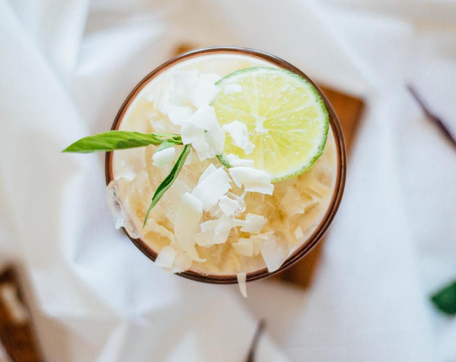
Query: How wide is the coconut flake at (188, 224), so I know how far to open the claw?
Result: approx. 8 millimetres
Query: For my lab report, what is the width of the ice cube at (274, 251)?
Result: approx. 10 millimetres
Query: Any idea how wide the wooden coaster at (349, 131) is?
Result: approx. 85 millimetres
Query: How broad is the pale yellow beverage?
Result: approx. 75 millimetres
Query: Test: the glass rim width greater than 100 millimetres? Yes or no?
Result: no
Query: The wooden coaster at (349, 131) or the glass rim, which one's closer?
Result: the glass rim
